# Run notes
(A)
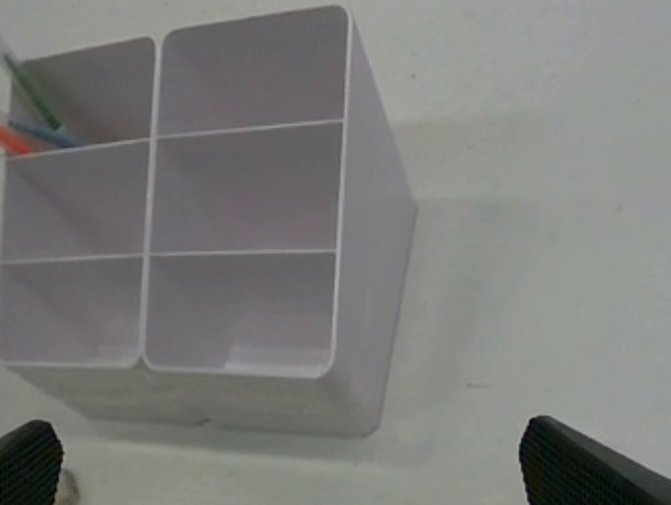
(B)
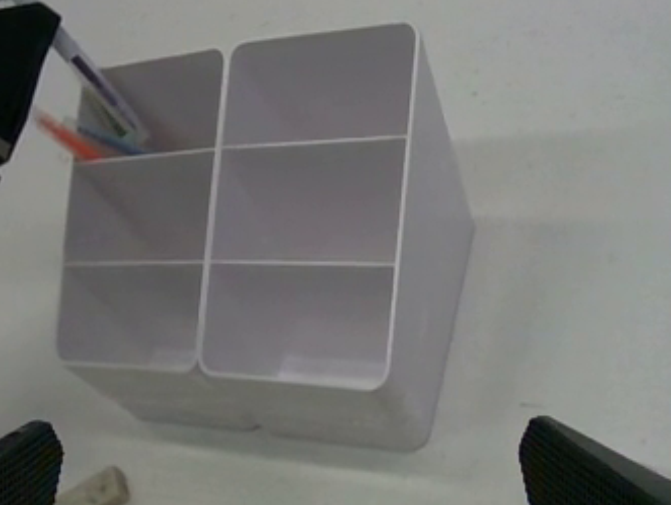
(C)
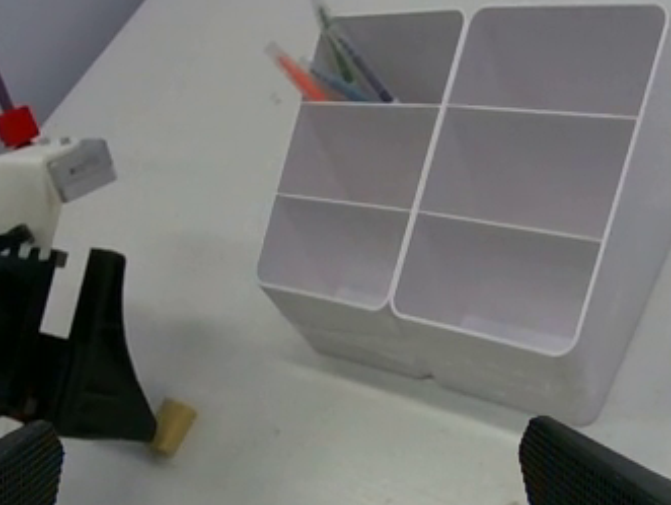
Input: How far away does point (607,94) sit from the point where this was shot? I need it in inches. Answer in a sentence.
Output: Looking through the camera, point (607,94) is about 15.8 in away.
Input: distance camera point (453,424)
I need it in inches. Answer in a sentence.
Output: In camera coordinates, point (453,424) has a depth of 16.5 in.
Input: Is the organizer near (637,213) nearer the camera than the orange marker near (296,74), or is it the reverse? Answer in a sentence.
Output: When the organizer near (637,213) and the orange marker near (296,74) are compared by distance to the camera, the closer is the organizer.
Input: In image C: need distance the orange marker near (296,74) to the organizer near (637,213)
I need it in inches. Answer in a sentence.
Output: The segment joining the orange marker near (296,74) and the organizer near (637,213) has a length of 7.8 in.
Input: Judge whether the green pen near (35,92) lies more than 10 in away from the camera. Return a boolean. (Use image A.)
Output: True
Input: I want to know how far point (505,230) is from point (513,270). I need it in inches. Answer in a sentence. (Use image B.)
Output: Point (513,270) lies at a distance from point (505,230) of about 1.1 in.
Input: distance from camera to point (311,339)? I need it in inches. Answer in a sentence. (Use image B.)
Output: Relative to the camera, point (311,339) sits at a depth of 16.2 in.
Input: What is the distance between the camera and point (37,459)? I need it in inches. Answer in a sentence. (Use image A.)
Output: In camera coordinates, point (37,459) has a depth of 5.2 in.
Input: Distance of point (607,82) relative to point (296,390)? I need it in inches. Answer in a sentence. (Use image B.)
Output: The estimated distance from point (607,82) to point (296,390) is 10.4 in.
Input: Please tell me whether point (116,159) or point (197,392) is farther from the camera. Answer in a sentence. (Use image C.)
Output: Depth comparison of point (116,159) and point (197,392): the farther is point (116,159).
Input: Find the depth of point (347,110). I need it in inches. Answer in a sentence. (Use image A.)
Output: The image puts point (347,110) at a depth of 13.2 in.
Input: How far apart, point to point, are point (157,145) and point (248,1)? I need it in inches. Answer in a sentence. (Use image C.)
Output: The actual distance between point (157,145) and point (248,1) is close to 7.8 in.
